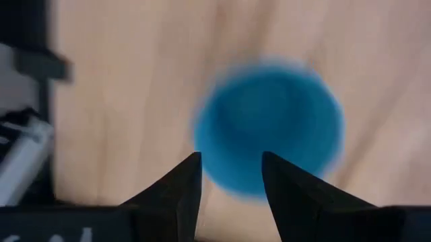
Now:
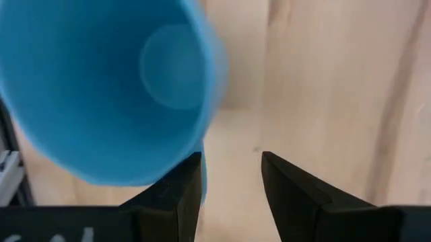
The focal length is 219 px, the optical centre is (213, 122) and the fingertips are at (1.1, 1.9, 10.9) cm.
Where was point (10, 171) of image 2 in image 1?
[45, 143]
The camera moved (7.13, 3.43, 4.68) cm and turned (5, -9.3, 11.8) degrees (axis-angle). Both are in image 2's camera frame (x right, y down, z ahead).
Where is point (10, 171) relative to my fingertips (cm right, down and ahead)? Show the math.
In image 1: (45, 143)
Lens distortion: small
With the camera's turn undone = (45, 143) rotated by (-5, 9.3, -11.8) degrees = (102, 187)
Parallax in x = 102 − 10 = 92 px
Pixels from centre = 102 − 213 = -111 px
Depth = (focal length × move right − pixels from centre × move ahead) / parallax = (219 × 7.13 − (-111) × 4.68) / 92 = (1561.47 − (-519.48)) / 92 = 2080.95 / 92 = 22.6 cm
Right of the camera ≈ -21.3 cm
Down from the camera ≈ 5.1 cm
Offset = (right, down, depth) − fingertips = (-21.3, 5.1, 22.6) − (1.1, 1.9, 10.9) = (-22.4, 3.2, 11.7) cm
Between the fingers? no
